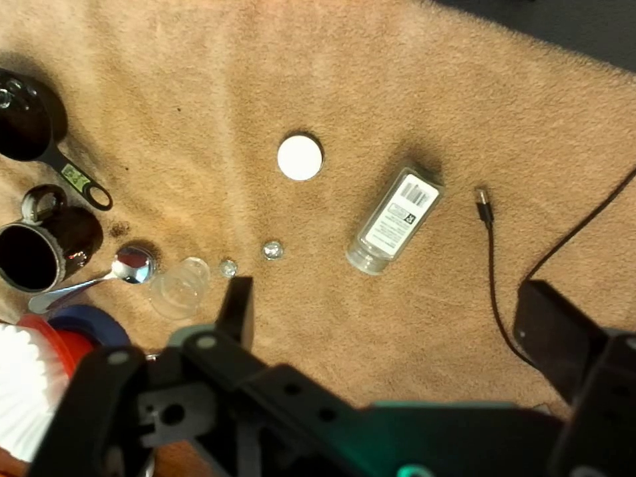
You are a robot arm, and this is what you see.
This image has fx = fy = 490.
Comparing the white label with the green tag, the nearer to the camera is the white label.
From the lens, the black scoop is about 20.0 in away.
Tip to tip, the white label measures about 2.8 in.
